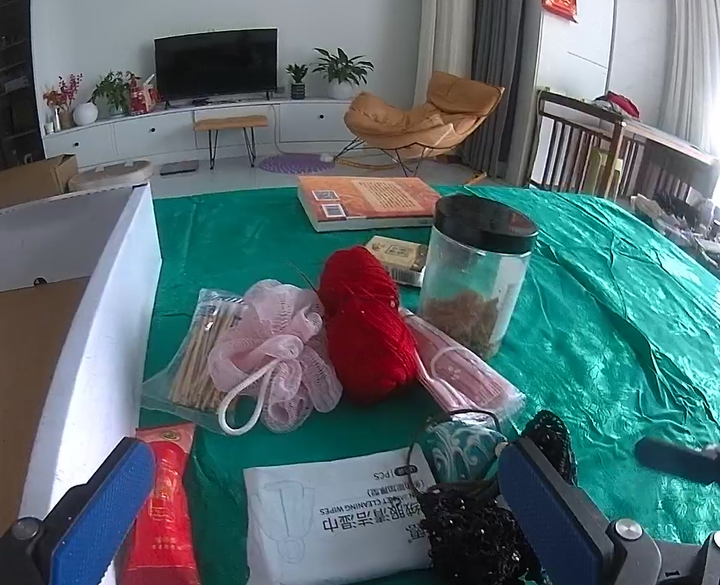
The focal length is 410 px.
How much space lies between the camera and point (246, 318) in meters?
0.262

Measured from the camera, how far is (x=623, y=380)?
324mm

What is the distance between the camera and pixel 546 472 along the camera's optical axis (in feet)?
0.283

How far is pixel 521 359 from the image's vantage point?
34.1 cm

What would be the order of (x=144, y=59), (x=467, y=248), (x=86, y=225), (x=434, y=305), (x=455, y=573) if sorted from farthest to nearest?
(x=144, y=59)
(x=86, y=225)
(x=434, y=305)
(x=467, y=248)
(x=455, y=573)

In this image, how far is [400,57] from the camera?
2.701m

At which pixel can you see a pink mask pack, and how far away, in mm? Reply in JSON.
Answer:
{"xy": [464, 376], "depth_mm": 275}

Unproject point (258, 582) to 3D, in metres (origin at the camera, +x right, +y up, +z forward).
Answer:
(-0.047, -0.141, 0.157)

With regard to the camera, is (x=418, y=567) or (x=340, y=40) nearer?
(x=418, y=567)

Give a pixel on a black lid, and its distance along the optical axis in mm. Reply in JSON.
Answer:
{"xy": [486, 225], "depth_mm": 283}

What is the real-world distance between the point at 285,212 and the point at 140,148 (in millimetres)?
2480

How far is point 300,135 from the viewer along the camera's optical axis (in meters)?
2.702

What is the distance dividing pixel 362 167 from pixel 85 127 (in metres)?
1.964

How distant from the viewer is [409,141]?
1.938 metres

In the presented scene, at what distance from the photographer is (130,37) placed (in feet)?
6.897

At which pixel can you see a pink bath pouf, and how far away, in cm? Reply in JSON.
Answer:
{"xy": [276, 359], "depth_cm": 24.6}

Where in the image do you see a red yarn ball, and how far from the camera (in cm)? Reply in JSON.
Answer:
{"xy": [368, 333], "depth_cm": 26.5}

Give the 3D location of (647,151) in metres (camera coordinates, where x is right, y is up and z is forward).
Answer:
(2.436, 1.226, 2.641)

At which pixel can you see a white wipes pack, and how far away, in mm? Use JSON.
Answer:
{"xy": [332, 521], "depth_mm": 189}

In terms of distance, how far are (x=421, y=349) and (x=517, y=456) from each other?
0.205 meters

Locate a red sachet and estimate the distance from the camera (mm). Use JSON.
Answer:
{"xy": [164, 518], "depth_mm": 165}

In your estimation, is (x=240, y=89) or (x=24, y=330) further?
(x=240, y=89)

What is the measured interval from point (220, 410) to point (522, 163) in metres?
2.707
